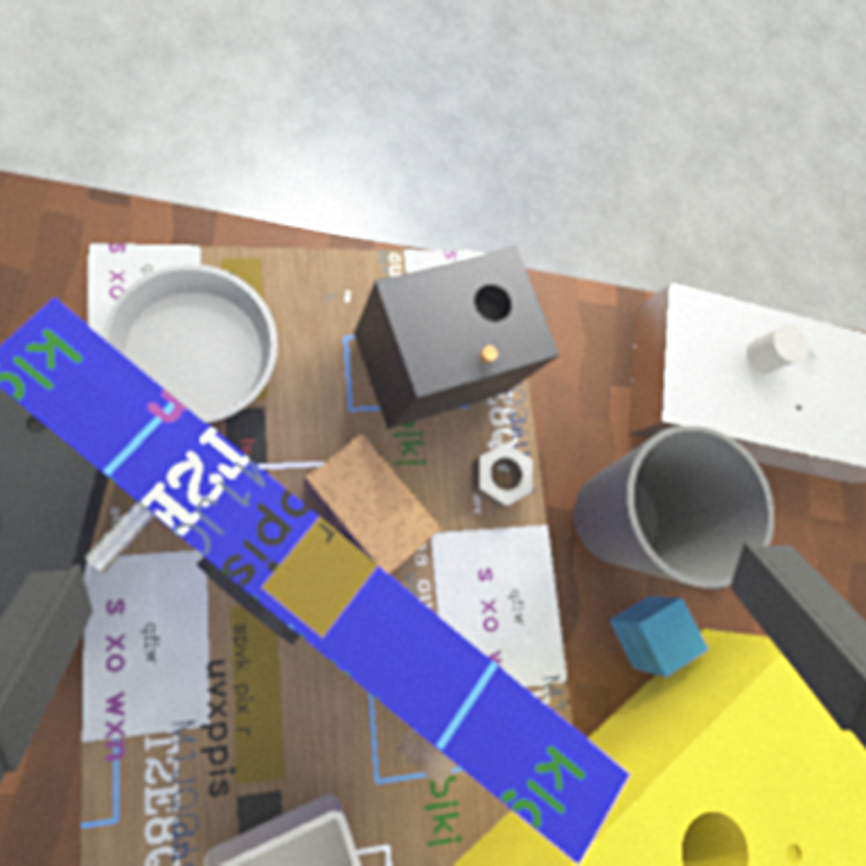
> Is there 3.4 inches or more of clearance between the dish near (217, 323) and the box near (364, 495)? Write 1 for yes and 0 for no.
0
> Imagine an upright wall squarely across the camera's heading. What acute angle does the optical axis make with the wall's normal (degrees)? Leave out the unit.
70
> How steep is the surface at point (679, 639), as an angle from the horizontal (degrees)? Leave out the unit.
0
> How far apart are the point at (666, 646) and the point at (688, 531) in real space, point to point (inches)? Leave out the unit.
2.7
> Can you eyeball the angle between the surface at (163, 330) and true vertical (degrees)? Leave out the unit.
90
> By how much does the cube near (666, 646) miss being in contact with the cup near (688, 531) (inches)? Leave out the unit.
0.7
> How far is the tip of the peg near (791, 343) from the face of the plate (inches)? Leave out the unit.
0.9
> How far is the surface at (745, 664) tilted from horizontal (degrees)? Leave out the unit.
90
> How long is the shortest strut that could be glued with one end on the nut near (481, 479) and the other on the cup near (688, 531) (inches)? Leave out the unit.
1.3
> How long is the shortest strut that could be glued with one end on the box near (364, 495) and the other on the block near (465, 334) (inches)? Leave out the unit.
0.7
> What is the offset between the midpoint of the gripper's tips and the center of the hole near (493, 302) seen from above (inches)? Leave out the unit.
6.5
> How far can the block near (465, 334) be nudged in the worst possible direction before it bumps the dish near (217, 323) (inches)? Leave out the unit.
1.9
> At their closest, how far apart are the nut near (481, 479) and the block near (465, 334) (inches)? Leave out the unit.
1.2
